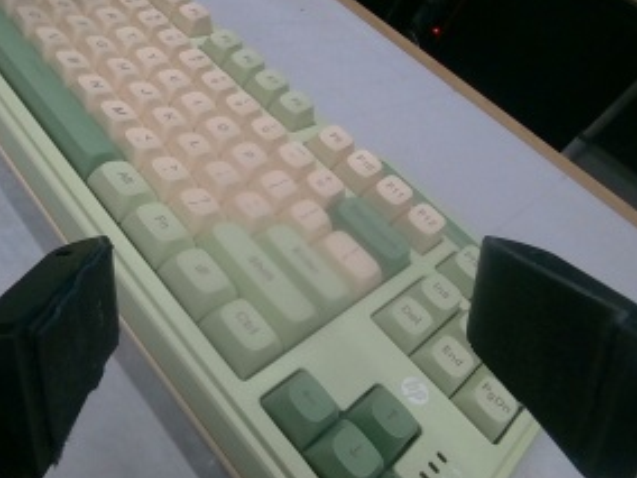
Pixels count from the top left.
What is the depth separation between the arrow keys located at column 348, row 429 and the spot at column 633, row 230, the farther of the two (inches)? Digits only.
10.4
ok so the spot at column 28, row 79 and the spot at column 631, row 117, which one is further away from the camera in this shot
spot at column 631, row 117
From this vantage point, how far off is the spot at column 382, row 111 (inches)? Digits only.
14.6
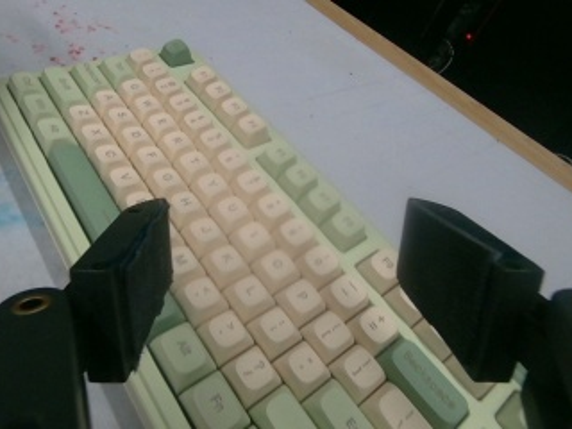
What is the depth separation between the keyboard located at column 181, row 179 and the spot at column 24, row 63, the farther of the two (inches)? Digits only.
2.8
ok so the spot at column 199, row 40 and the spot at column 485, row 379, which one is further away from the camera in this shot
spot at column 199, row 40
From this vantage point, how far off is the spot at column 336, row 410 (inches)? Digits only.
5.8
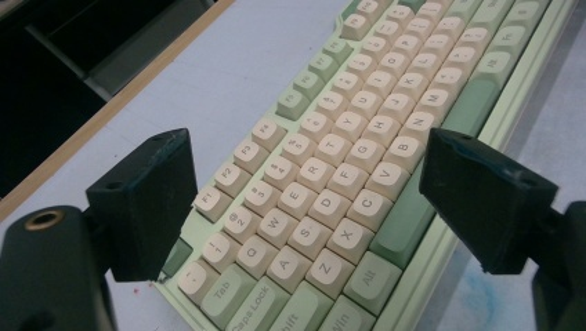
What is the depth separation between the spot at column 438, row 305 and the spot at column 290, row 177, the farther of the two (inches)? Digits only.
1.4
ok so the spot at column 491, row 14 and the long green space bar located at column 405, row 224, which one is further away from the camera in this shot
spot at column 491, row 14
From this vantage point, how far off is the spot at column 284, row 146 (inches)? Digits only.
7.2
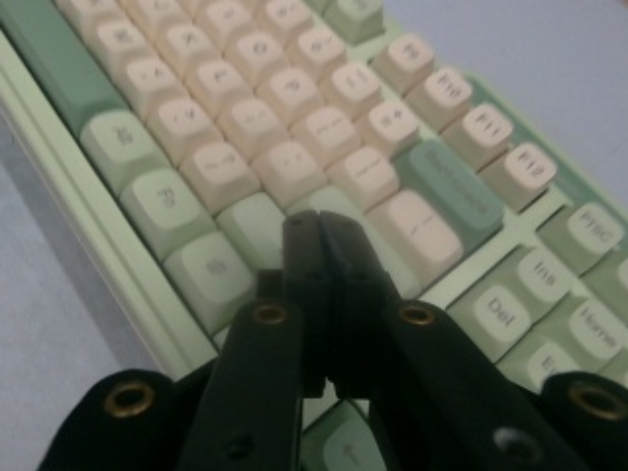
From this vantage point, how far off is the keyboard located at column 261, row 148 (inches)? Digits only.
5.0
